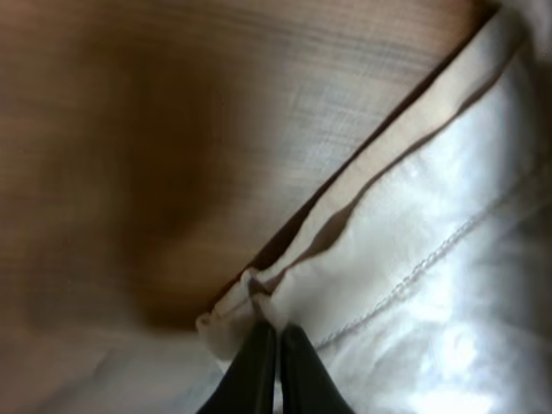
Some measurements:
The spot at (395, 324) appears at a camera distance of 10 centimetres.
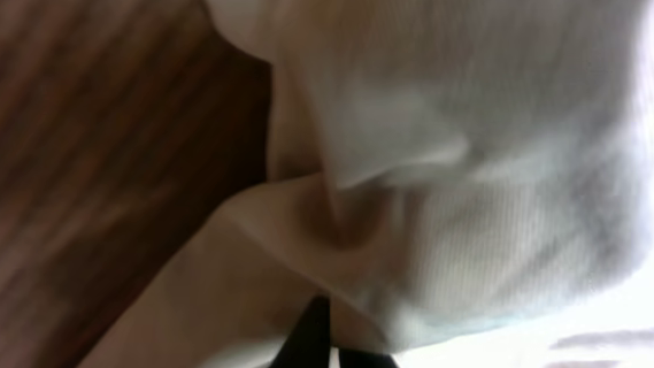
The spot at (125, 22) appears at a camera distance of 9 centimetres.
